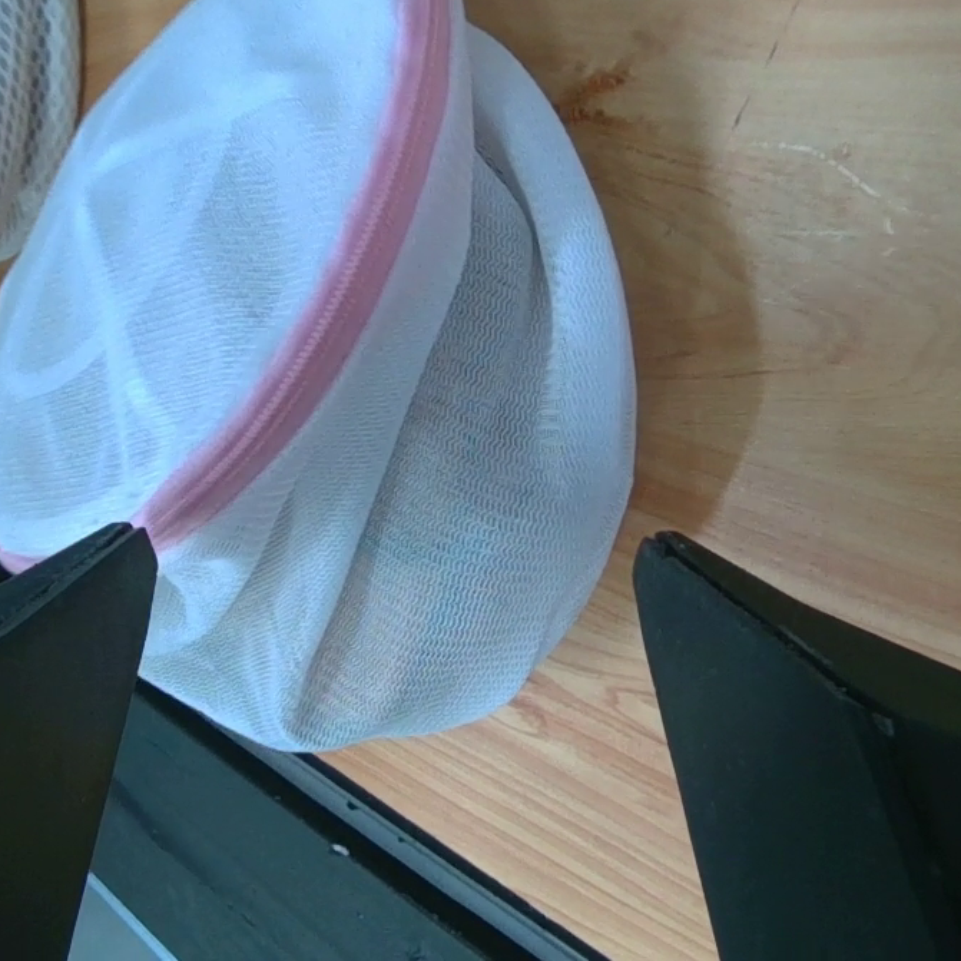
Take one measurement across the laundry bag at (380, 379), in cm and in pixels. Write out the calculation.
True size ~ 14.0 cm
Edges: (78, 133), (604, 562)
Size in the image = sqrt((604 - 78)**2 + (562 - 133)**2) = 679 px
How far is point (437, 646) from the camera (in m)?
0.173
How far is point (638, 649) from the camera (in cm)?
20.6
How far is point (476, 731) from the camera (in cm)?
24.7
